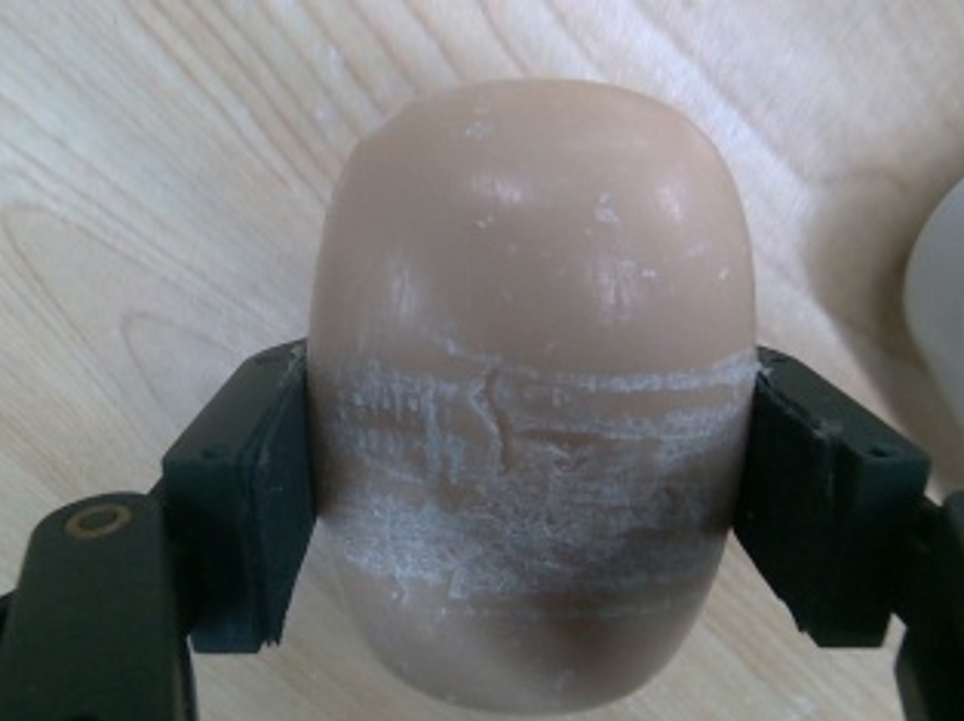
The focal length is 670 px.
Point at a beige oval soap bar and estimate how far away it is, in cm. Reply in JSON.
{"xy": [529, 345], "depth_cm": 7.1}
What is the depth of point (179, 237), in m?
0.13
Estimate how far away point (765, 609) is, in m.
0.16
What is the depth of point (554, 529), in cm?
7.9
